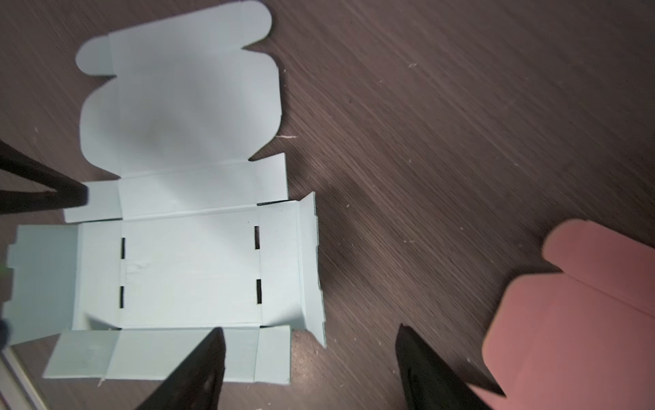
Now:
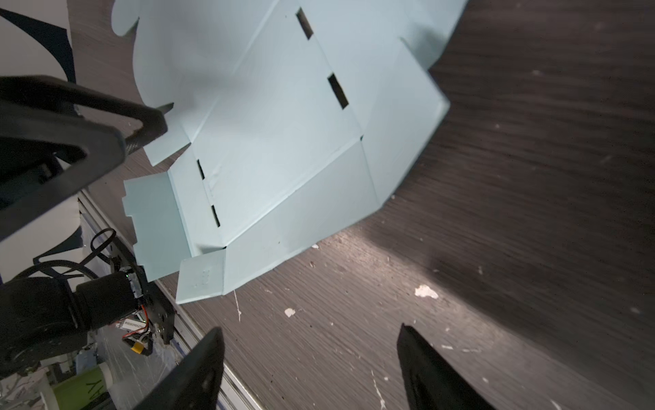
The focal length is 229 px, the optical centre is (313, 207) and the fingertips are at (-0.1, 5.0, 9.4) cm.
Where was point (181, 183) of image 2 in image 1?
[91, 246]
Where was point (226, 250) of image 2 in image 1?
[120, 333]
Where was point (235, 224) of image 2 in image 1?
[140, 316]
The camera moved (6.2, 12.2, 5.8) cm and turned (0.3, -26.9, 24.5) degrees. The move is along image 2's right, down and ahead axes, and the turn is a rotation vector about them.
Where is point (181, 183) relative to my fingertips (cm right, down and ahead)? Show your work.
Same point in image 1: (91, 246)
Lens distortion: small
With the camera's turn undone = (91, 246) rotated by (-0.3, 26.9, -24.5) degrees = (265, 287)
Shift in y = 287 - 183 = 104 px
Pixels from centre = 287 - 207 = 80 px
Depth = (focal length * move down - pixels from centre * move ahead) / shift = (229 * 12.2 - 80 * 5.8) / 104 = (2793.8 - 464) / 104 = 2329.8 / 104 = 22.4 cm
Right of the camera: about -12.8 cm
Down from the camera: about -2.1 cm
Offset = (right, down, depth) - fingertips = (-12.8, -2.1, 22.4) - (-0.1, 5.0, 9.4) = (-12.7, -7.1, 13.0) cm
Would closing now pinch that exact spot? no
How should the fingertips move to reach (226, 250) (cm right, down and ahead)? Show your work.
Same point in image 1: (120, 333)
Lens distortion: small
With the camera's turn undone = (120, 333) rotated by (-0.3, 26.9, -24.5) degrees = (309, 349)
Shift in y = 349 - 250 = 99 px
Pixels from centre = 349 - 207 = 142 px
Depth = (focal length * move down - pixels from centre * move ahead) / shift = (229 * 12.2 - 142 * 5.8) / 99 = (2793.8 - 823.6) / 99 = 1970.2 / 99 = 19.9 cm
Right of the camera: about -7.5 cm
Down from the camera: about 3.5 cm
Offset = (right, down, depth) - fingertips = (-7.5, 3.5, 19.9) - (-0.1, 5.0, 9.4) = (-7.4, -1.5, 10.5) cm
Would closing now pinch that exact spot? no
